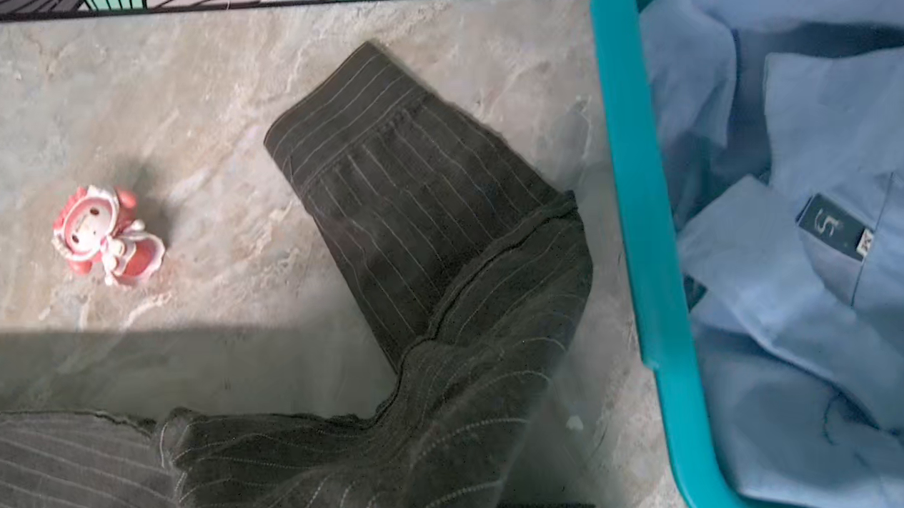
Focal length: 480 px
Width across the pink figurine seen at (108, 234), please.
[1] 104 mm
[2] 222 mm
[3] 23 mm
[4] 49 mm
[4]
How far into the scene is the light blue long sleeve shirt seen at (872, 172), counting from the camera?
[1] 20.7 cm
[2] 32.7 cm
[1]
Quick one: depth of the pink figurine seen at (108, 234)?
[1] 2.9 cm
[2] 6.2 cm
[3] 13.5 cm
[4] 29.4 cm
[4]
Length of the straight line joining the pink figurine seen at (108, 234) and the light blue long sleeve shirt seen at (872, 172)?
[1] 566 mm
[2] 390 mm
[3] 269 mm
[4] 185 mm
[2]
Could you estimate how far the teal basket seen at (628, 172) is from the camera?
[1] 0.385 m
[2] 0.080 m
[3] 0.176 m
[3]
